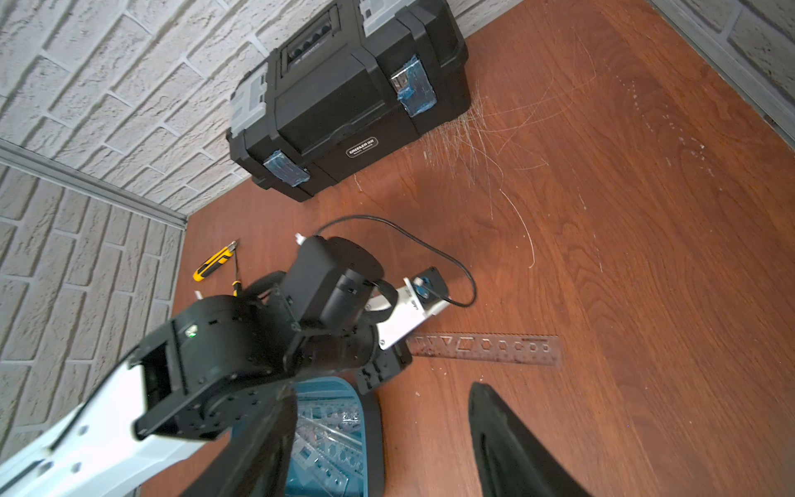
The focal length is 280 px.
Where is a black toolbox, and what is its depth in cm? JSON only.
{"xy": [362, 81], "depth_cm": 38.4}
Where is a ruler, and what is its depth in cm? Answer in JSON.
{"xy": [520, 349], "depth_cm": 33.5}
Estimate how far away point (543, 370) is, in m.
0.318
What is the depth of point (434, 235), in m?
0.435
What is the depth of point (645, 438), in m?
0.265
